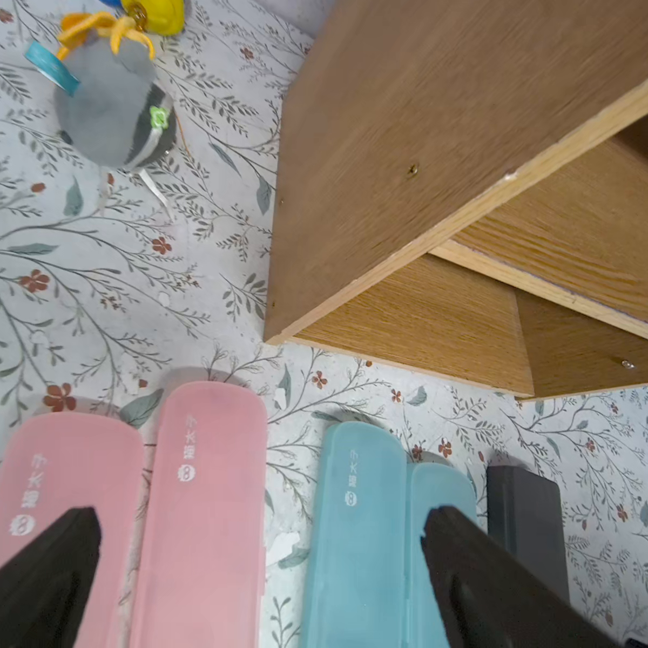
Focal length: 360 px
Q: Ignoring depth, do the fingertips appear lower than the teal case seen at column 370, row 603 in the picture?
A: no
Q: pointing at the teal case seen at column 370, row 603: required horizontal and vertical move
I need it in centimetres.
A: right by 7.2 centimeters and down by 20.5 centimeters
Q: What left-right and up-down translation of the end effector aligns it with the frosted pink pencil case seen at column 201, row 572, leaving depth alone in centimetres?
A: left by 4.2 centimeters and down by 13.3 centimeters
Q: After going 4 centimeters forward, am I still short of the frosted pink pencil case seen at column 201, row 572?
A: yes
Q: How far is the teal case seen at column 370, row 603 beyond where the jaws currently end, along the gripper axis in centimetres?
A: 8.6 centimeters
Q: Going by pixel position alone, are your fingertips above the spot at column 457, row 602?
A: yes
